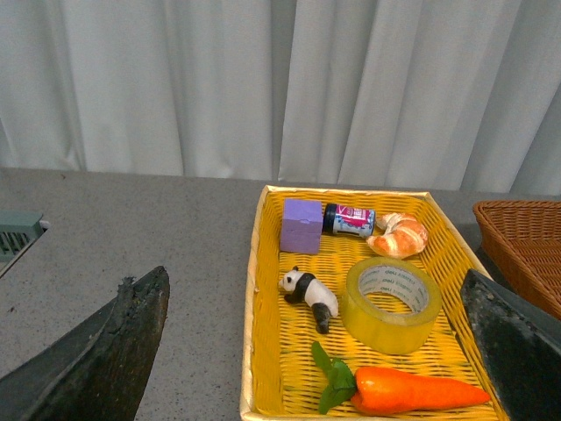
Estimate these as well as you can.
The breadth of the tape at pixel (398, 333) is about 9.9 cm.
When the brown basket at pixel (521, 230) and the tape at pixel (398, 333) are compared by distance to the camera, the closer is the tape.
